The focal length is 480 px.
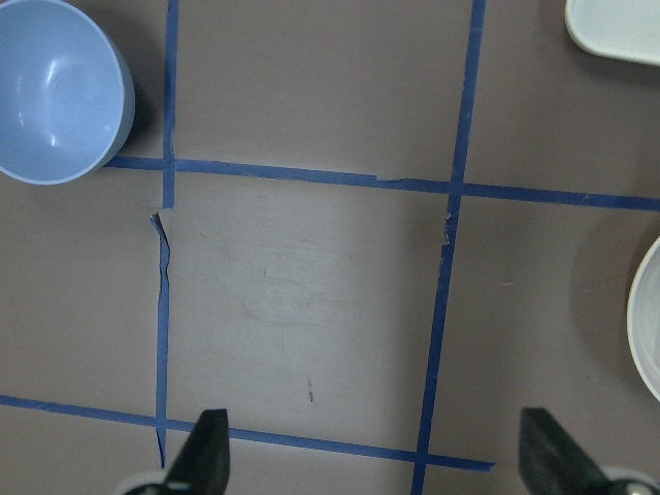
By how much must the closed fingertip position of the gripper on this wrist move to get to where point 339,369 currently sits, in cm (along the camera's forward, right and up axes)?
(25.9, -0.6, -4.8)

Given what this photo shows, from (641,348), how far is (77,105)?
49.8 centimetres

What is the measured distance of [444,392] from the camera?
0.413 meters

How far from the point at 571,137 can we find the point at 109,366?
443 mm

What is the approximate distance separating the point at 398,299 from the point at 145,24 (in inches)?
12.12

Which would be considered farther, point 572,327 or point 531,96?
point 572,327

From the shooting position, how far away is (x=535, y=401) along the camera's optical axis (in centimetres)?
40.6

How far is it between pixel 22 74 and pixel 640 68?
19.11 inches

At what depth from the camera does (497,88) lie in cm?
37.0

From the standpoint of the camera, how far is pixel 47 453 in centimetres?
46.3

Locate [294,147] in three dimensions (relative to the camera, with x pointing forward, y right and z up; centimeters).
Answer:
(39.3, -3.2, 8.3)

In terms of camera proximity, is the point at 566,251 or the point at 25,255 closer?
the point at 566,251

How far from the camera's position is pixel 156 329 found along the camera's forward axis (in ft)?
1.413

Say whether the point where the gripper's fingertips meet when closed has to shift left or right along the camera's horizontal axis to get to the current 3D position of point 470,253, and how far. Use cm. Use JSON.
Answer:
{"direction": "right", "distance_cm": 10.1}

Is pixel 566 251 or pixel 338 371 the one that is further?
pixel 338 371

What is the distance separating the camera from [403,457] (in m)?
0.426

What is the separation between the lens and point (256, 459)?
44.1 centimetres

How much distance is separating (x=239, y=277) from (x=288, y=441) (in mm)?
157

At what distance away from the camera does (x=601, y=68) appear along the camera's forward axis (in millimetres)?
361

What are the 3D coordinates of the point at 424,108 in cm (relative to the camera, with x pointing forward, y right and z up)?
(37.8, 7.2, 11.1)

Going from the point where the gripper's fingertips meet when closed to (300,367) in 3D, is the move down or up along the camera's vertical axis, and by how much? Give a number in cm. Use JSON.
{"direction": "down", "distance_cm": 4.7}

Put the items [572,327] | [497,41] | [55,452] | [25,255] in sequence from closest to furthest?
[497,41] → [572,327] → [25,255] → [55,452]

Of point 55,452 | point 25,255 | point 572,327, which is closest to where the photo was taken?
point 572,327

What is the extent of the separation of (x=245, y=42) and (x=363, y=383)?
30.1 centimetres

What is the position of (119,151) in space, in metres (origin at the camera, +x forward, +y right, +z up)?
(0.408, -0.182, 0.084)

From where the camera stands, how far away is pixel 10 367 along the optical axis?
452mm

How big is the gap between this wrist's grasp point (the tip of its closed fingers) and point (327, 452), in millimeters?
301
